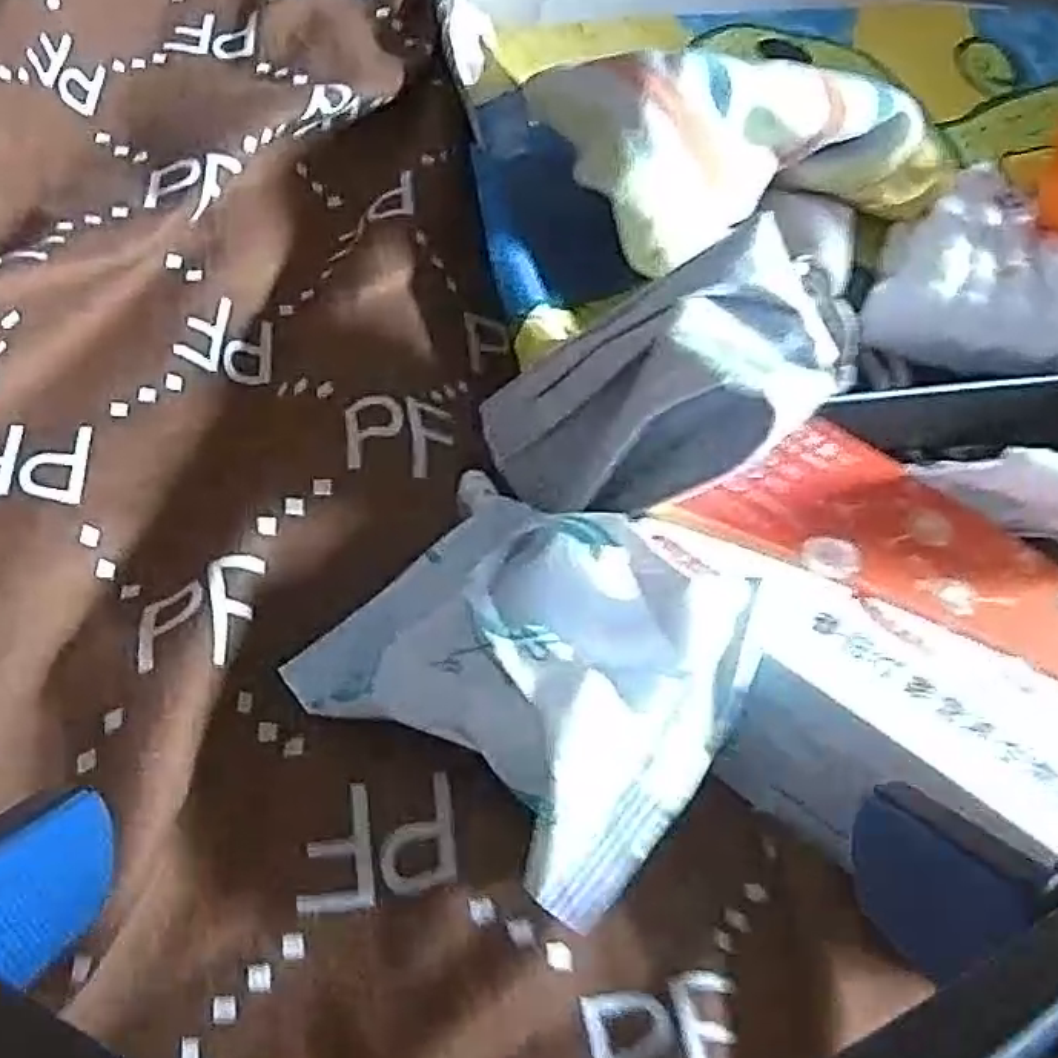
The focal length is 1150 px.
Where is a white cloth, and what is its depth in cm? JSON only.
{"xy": [1054, 289], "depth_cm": 33.5}
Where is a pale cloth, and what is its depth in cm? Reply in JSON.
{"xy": [562, 673], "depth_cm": 20.6}
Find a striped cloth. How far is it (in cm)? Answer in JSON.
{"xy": [762, 135], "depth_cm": 35.5}
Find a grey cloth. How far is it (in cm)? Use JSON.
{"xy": [654, 381], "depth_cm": 24.9}
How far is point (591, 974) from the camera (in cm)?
20.8
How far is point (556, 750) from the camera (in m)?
0.200
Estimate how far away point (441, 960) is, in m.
0.209
